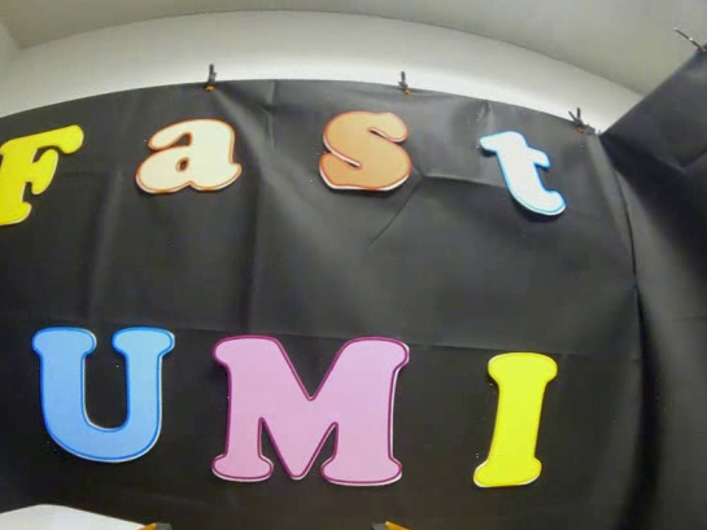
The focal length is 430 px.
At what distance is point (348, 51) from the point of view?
3.450 ft

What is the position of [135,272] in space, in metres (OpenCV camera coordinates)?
(-0.420, 0.002, 0.726)

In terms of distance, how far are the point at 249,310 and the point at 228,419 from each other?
0.752 feet

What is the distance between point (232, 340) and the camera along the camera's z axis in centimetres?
70.1

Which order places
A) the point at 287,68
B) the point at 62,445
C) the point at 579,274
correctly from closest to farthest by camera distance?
the point at 62,445, the point at 579,274, the point at 287,68

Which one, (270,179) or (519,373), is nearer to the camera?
(519,373)

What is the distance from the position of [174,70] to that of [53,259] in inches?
25.90

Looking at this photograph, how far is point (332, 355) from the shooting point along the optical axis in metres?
0.712

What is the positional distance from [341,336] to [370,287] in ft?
0.385

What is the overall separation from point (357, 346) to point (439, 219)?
13.34 inches

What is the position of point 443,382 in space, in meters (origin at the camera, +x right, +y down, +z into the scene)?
(0.171, 0.235, 0.717)

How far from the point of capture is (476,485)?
0.673 meters

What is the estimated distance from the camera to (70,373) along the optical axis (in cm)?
64.1

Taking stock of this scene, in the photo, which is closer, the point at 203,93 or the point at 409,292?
the point at 409,292

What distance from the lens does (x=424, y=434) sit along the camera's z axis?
2.256 feet

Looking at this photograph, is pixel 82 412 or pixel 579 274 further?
pixel 579 274

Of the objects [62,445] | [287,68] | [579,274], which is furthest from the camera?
[287,68]

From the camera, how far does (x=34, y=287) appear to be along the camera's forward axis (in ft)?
2.221

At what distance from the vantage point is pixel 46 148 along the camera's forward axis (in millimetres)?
786

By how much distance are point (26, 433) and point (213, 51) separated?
3.958ft

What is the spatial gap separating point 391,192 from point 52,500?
1.053 m

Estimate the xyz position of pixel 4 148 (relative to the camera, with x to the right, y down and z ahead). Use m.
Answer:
(-0.879, -0.437, 0.777)

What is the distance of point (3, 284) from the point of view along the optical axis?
0.668 m
